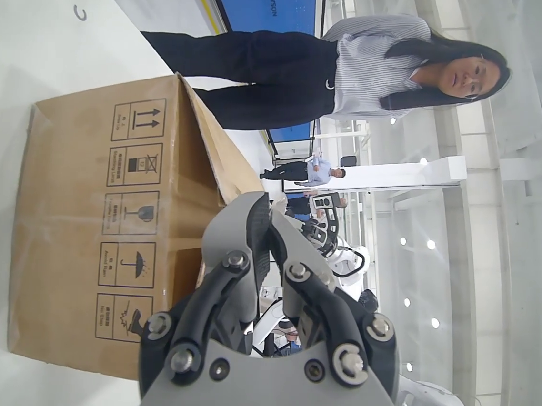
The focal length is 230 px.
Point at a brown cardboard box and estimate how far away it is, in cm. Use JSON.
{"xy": [100, 220], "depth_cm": 16.8}
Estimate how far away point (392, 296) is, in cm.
560.5
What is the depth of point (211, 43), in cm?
85.3
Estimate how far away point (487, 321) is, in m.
3.78
